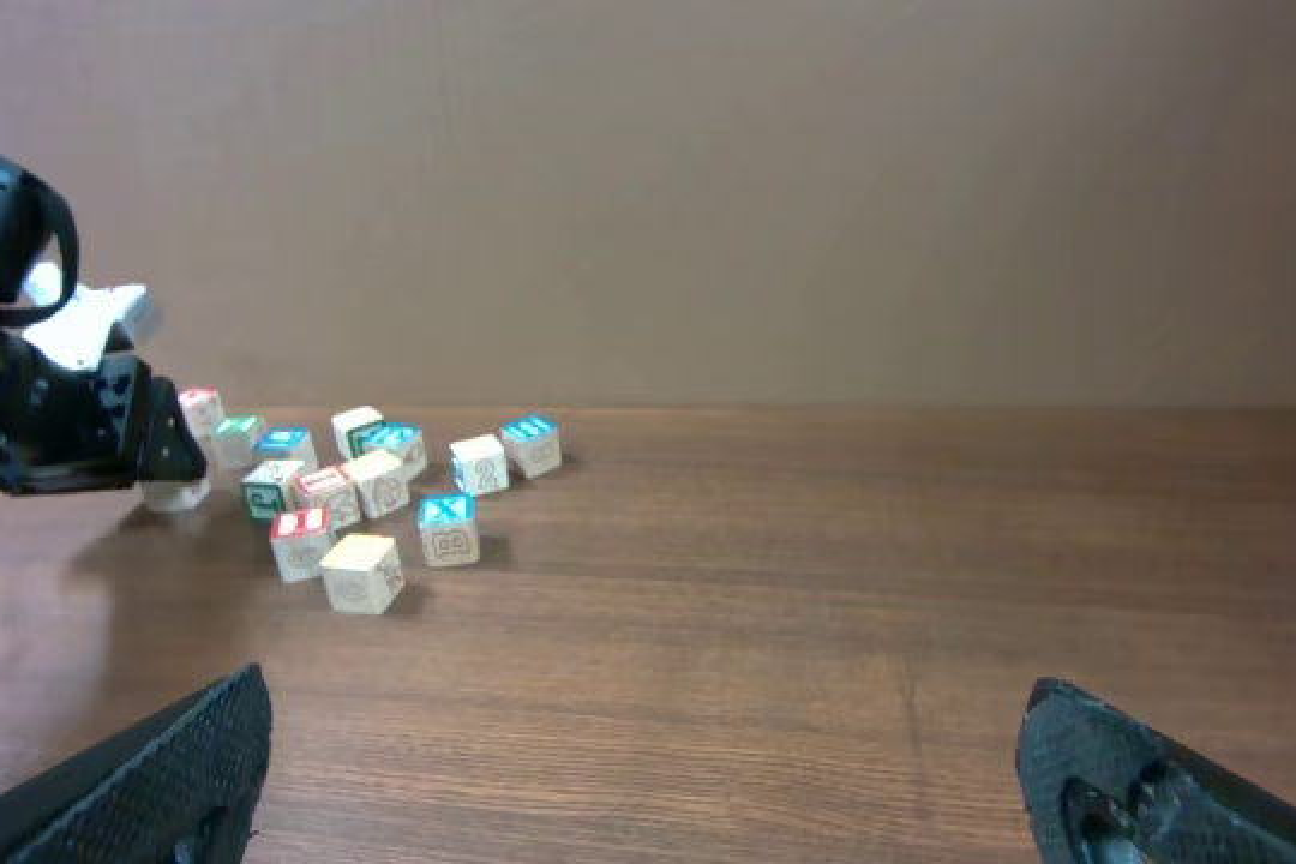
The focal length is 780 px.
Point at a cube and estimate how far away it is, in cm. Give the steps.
Position in the image: (361, 565)
Edge pixels: (322, 573), (399, 573)
Span in pixels = 399 - 322 = 77 px
Actual span ≈ 3.8 cm
Distance from the camera = focal length * actual span / span in pixels = 780 * 3.8 / 77 = 38.5 cm
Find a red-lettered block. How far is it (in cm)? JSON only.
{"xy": [325, 488], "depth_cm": 47.5}
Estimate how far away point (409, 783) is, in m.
0.308
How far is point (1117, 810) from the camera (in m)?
0.076
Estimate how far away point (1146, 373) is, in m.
0.574
